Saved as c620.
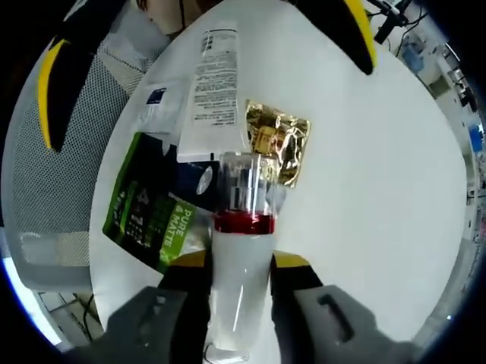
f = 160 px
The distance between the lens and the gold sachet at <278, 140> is 13.0 centimetres.
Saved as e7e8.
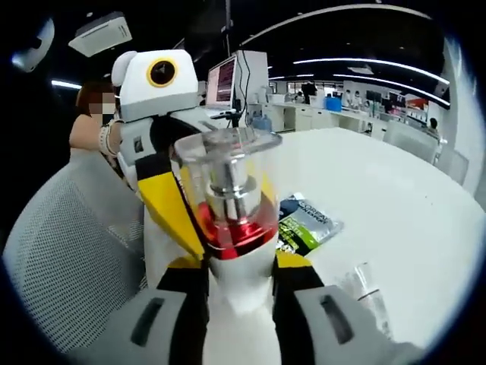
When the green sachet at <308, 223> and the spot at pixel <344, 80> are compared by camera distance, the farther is the spot at pixel <344, 80>.
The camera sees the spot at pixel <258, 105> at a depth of 385.0 centimetres.
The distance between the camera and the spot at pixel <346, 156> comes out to 45.5 centimetres.
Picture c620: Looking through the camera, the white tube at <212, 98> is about 11.9 centimetres away.
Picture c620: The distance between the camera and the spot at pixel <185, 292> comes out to 5.9 centimetres.
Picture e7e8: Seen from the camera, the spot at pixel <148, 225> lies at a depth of 24.8 centimetres.
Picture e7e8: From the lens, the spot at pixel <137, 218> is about 26.9 centimetres away.
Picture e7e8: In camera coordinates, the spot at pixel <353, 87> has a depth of 343.1 centimetres.
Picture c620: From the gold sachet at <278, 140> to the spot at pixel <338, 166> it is 6.2 centimetres.
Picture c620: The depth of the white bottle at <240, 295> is 8.2 centimetres.
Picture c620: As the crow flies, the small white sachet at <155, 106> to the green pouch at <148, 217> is 11.4 centimetres.
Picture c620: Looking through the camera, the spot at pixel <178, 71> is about 14.5 centimetres away.
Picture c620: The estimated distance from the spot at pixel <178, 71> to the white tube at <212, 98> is 8.4 centimetres.
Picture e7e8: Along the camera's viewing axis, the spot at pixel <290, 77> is 484.3 centimetres out.
